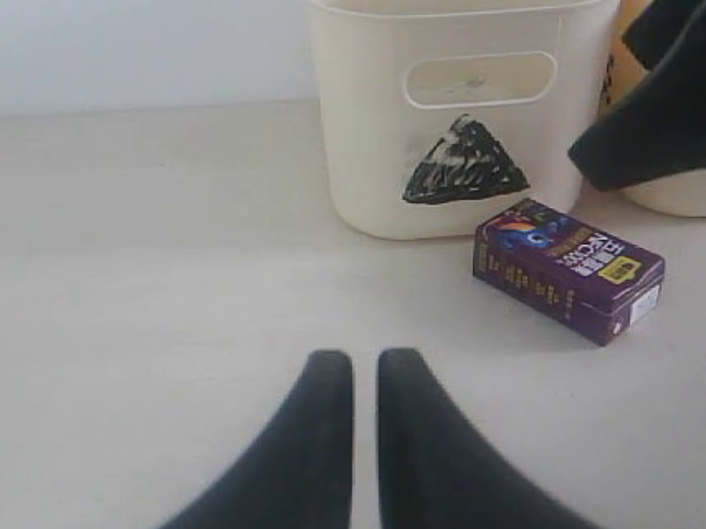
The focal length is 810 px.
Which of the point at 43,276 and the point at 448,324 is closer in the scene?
the point at 448,324

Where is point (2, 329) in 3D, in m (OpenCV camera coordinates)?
(-0.181, 0.033, 0.430)

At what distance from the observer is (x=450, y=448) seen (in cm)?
8.6

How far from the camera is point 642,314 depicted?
414 millimetres

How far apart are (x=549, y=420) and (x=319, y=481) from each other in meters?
0.300

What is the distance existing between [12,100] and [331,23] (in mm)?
357

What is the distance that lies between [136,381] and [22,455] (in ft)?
0.192

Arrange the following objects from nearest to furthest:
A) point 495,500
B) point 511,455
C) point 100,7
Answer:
point 495,500
point 511,455
point 100,7

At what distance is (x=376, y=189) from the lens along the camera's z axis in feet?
1.514

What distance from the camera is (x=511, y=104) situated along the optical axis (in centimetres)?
42.7

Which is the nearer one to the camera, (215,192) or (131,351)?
(131,351)

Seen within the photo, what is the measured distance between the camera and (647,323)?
0.416 meters

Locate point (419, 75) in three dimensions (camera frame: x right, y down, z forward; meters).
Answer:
(0.040, -0.116, 0.490)

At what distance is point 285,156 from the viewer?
0.586 metres

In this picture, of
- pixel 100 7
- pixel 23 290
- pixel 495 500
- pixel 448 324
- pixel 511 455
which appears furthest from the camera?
pixel 100 7

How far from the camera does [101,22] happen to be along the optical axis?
623 mm

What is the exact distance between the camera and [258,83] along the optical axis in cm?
66.2

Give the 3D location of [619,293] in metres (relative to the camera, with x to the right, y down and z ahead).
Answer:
(0.125, 0.013, 0.382)

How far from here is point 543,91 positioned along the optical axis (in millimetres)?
428

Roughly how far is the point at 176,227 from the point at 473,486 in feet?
1.474

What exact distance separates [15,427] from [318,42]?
0.780 ft

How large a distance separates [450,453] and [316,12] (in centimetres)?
36.2
